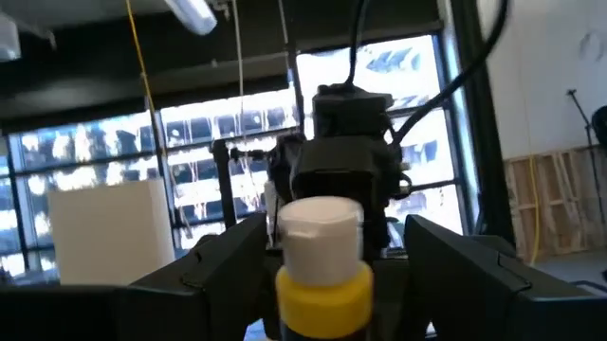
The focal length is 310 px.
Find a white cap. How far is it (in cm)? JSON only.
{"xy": [319, 219], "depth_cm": 9.5}
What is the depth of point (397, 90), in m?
3.25
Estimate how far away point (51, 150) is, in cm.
318.7
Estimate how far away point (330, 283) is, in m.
0.10
